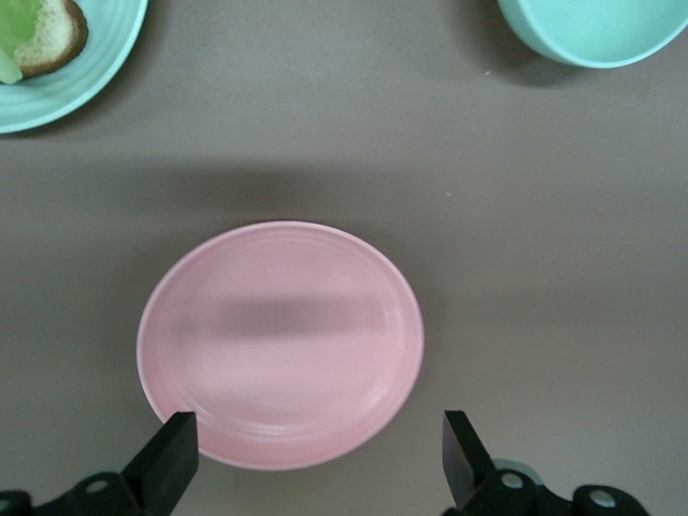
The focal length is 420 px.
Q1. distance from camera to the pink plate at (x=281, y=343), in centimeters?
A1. 31.5cm

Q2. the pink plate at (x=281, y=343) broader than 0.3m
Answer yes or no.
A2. no

